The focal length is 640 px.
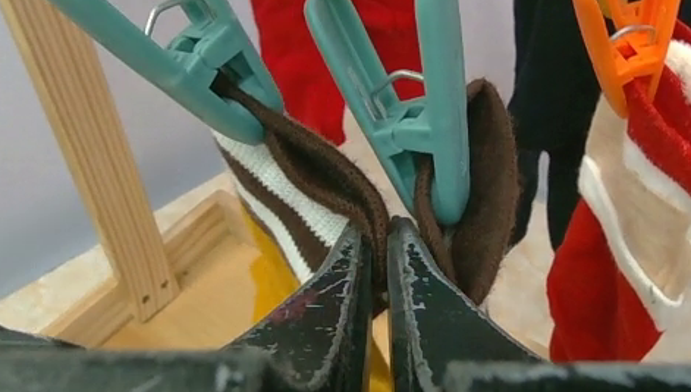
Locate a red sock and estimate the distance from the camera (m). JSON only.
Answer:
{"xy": [644, 198], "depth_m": 0.202}

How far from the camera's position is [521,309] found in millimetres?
576

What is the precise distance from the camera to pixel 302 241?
6.52 inches

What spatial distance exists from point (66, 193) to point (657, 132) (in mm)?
681

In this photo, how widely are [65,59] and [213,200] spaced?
0.789 ft

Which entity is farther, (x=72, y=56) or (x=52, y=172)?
(x=52, y=172)

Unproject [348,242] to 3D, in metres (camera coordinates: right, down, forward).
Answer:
(0.001, 0.009, 0.126)

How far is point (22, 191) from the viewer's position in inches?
27.64

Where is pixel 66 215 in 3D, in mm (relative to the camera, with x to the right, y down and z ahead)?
(-312, 20, 747)

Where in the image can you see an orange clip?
(627, 30)

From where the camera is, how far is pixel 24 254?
0.74 metres

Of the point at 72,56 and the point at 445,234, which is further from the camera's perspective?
the point at 72,56

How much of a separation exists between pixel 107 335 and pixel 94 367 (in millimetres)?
623

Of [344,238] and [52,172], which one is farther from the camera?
[52,172]

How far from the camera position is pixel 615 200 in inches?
8.37

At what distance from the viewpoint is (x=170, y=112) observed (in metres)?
0.76

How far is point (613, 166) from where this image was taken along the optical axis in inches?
8.21

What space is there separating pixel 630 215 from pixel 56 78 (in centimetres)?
40.4

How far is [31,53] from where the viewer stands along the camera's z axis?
1.455 ft
